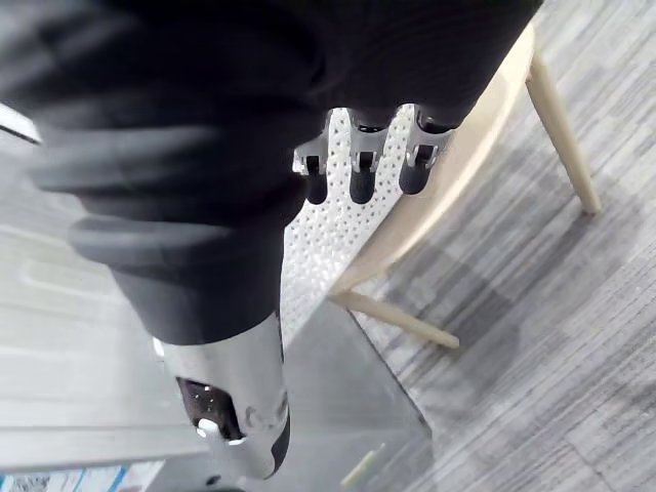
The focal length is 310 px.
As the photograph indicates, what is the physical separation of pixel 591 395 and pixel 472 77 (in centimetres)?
60.1

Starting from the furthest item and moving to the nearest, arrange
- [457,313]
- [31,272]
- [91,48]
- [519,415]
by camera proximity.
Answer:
[457,313] > [519,415] > [31,272] > [91,48]

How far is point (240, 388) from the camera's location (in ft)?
0.223

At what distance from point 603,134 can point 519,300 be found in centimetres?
33.7

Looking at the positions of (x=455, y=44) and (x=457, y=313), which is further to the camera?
(x=457, y=313)

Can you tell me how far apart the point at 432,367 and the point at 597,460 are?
27.7cm

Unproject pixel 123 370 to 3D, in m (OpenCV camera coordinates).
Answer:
(-0.235, 0.135, 0.367)

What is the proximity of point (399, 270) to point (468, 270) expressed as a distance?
0.554ft

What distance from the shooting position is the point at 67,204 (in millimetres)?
559

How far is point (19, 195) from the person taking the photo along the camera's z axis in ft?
1.650

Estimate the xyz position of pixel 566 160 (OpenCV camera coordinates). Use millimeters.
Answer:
(359, -142, 450)

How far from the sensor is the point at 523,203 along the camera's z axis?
2.025 feet

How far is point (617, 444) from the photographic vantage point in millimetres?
430

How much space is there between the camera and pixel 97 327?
0.393 m

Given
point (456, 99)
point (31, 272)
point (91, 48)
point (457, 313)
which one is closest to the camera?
point (91, 48)

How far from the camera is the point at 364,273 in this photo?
0.334 metres

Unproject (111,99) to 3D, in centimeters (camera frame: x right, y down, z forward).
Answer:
(-2.8, -2.1, 4.0)

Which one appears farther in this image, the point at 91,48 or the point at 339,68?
the point at 339,68

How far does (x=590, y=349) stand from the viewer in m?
0.484

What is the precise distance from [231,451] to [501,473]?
63.4cm

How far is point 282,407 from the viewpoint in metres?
0.080

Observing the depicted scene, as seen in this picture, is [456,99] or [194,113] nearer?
[194,113]

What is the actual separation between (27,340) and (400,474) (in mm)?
670
